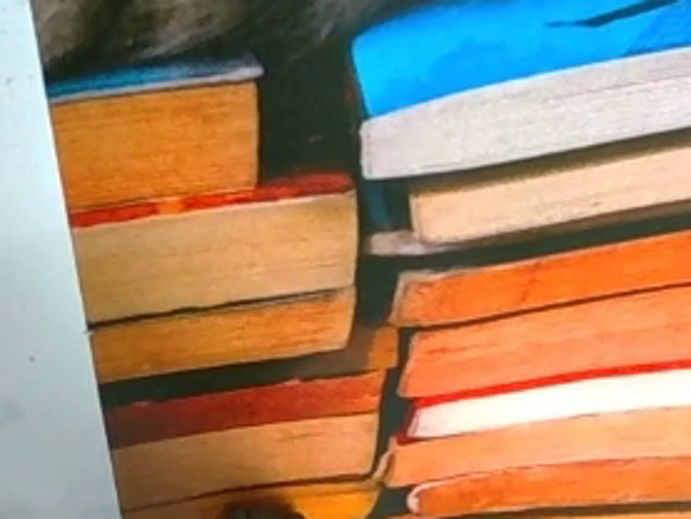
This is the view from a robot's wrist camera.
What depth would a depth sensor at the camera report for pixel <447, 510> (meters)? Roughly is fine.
0.15

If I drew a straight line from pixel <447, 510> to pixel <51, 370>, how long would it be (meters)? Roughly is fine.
0.06

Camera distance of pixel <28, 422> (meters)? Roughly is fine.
0.12

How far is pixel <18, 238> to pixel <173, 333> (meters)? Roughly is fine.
0.02

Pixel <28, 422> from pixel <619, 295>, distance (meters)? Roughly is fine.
0.07

